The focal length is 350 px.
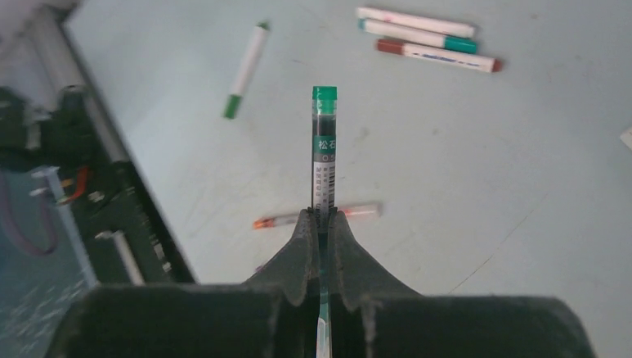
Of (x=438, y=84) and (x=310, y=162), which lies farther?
(x=310, y=162)

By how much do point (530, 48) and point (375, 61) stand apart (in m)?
0.144

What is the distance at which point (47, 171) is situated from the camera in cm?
56.5

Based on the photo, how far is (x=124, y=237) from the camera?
1.592 ft

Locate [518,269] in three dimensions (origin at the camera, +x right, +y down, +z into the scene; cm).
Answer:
(17.5, 7.8, 29.6)

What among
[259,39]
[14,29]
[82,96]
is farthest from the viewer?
[14,29]

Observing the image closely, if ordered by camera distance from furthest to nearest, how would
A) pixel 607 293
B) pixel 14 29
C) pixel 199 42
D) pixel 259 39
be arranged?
pixel 14 29
pixel 199 42
pixel 259 39
pixel 607 293

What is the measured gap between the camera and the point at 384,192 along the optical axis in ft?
1.150

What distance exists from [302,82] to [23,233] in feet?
1.704

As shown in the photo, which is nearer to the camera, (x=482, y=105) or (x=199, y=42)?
(x=482, y=105)

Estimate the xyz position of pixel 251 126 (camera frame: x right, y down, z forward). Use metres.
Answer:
(-0.077, -0.063, 0.424)

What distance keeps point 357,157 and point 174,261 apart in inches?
10.63

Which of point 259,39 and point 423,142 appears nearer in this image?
point 423,142

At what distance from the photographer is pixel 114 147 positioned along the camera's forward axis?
0.513 metres

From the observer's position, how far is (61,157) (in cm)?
48.3

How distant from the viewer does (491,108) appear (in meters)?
0.318

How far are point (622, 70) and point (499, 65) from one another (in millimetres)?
94

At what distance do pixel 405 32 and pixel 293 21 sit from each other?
13.9 centimetres

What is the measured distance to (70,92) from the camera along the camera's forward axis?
55.0cm

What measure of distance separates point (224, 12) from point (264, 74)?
114mm

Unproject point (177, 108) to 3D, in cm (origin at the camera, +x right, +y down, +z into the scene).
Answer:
(-18.5, -9.4, 47.4)

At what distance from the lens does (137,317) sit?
32mm

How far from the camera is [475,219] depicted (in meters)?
0.314
